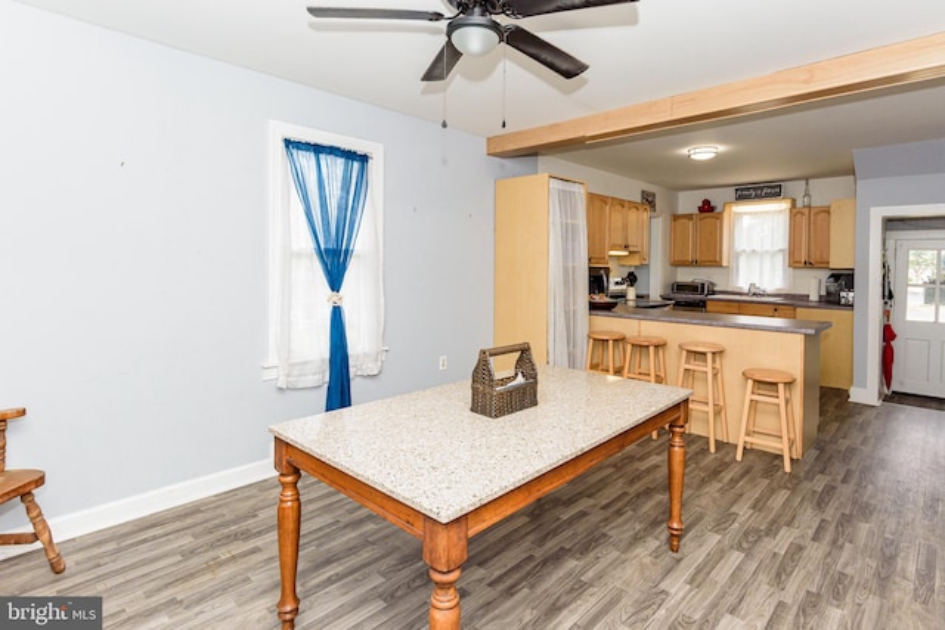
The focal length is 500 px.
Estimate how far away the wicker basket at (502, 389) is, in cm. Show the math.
Edge pixels: (504, 345), (504, 416)
Physical size ≈ 28.1 cm
Size in the image = 416 - 345 = 71 px
Distance = focal length × physical size / size in the image = 500 × 28.1 / 71 = 197.9 cm
